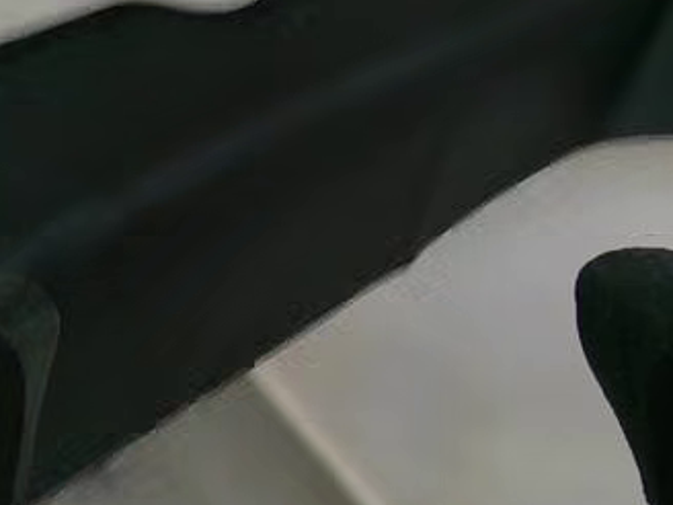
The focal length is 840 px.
depth of the spot at pixel 671,115
No need to be exact. Use a full sentence. Measured from the camera, the spot at pixel 671,115 is 41 cm away.
Can you see whether the spot at pixel 280,436 or the spot at pixel 598,97 is farther from the camera? Use a full sentence. Of the spot at pixel 280,436 and the spot at pixel 598,97, the more remote from the camera is the spot at pixel 280,436.
Determine whether the spot at pixel 33,391 is positioned at a distance of less than 14 cm from the camera. Write 1 for yes and 0 for no. 1
Along the camera's viewing axis, how much farther is the spot at pixel 167,501 than the spot at pixel 661,265? No need to be exact. Use a full sentence. The distance from the camera to the spot at pixel 167,501 exceeds that to the spot at pixel 661,265 by 75 cm.
Please report the distance between the lens and the spot at pixel 267,487. No need to be exact. Use a full sentence. As far as I can tell, the spot at pixel 267,487 is 86 cm from the camera.
